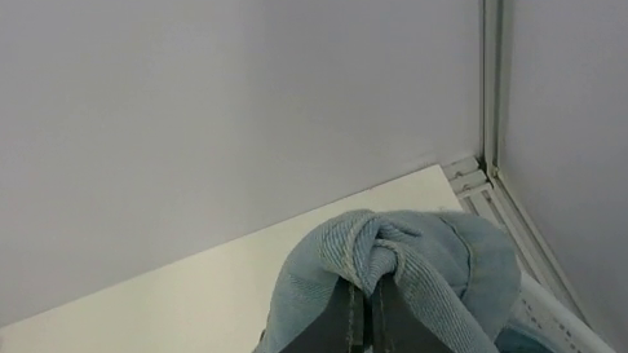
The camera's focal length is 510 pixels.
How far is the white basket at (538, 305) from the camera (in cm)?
56.8
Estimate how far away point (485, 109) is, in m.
0.753
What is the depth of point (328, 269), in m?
0.129
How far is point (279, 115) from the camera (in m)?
0.653
